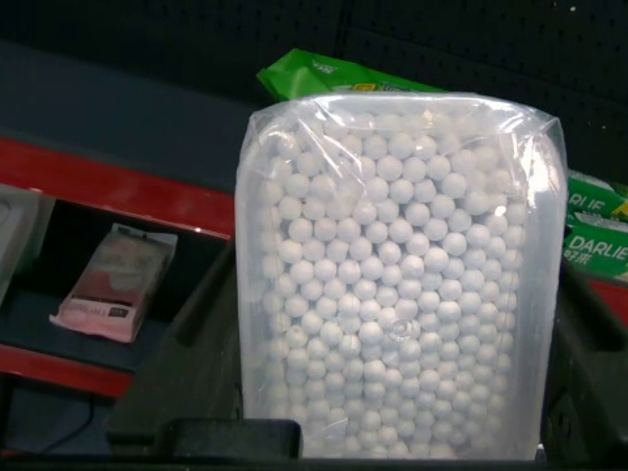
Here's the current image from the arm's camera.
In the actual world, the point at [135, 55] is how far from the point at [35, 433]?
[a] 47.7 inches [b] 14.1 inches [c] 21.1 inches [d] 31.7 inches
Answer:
d
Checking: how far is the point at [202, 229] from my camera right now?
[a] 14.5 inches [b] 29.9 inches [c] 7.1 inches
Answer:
a
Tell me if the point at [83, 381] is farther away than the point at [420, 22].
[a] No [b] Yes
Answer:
b
